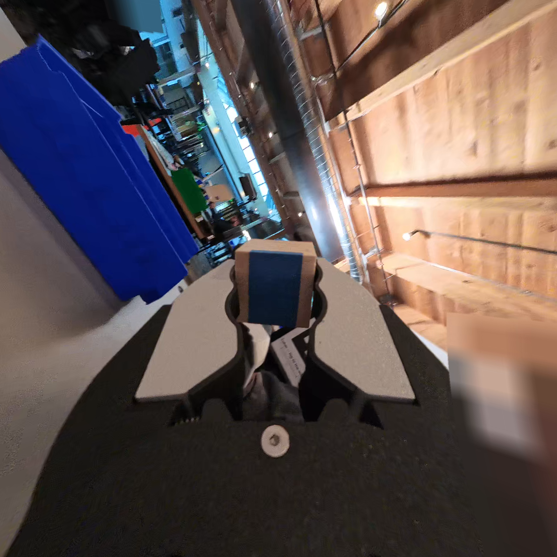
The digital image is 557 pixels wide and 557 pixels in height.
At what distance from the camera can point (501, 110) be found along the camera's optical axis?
6.676ft

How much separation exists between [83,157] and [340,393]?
358 millimetres

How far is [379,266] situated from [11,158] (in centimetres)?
471.0

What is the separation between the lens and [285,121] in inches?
151.50

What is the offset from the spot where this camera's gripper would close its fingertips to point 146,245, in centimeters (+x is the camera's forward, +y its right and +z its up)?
(16.4, -17.2, 3.3)

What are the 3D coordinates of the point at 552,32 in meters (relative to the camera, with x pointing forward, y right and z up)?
(1.601, 1.877, 1.683)

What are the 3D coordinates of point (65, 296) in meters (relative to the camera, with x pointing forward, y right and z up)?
(0.239, -0.218, -0.019)

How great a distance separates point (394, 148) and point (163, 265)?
3.838 metres

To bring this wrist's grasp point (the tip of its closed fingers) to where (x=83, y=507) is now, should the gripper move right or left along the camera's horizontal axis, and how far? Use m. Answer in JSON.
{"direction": "left", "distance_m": 0.033}

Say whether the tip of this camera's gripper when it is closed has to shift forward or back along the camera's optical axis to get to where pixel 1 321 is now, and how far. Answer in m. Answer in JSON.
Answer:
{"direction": "forward", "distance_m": 0.029}

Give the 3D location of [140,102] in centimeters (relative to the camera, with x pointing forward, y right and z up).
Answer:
(482.7, -285.6, 363.5)

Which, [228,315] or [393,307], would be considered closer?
[228,315]

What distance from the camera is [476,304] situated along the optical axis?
2.841 m

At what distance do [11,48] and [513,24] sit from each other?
262.9 cm

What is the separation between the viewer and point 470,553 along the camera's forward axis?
36 mm

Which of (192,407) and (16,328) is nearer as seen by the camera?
(192,407)

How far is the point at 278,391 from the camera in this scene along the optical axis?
46.7 centimetres

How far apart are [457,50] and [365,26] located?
59.54 inches

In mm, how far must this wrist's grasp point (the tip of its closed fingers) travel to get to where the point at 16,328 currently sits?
209

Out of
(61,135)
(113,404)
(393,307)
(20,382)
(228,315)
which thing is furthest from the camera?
(393,307)

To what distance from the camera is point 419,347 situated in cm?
7.4

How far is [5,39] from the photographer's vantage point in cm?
38.5

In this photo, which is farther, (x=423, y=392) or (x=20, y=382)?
(x=20, y=382)

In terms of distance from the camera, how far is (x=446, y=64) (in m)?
1.998

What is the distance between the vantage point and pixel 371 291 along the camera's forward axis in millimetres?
4874

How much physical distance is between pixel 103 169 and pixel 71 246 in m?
0.102

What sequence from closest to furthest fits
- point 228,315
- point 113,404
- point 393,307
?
point 113,404, point 228,315, point 393,307
